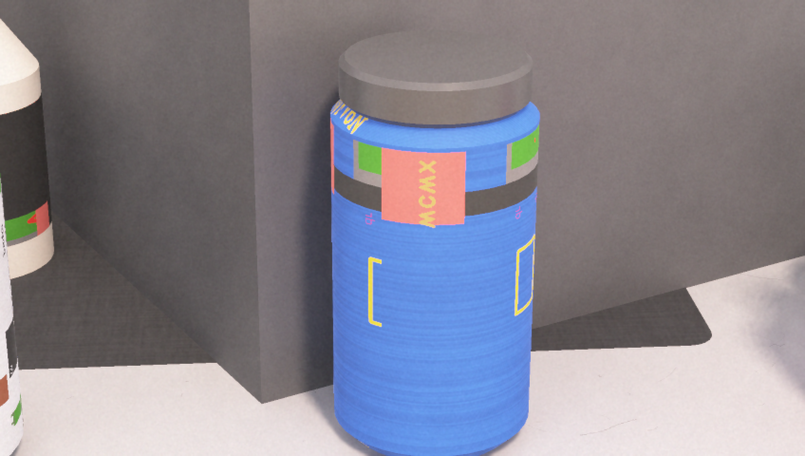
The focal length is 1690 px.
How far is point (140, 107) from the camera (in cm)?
66.7
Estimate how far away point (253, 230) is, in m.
0.596
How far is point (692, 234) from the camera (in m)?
0.708
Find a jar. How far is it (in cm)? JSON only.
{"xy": [433, 241], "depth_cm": 54.4}
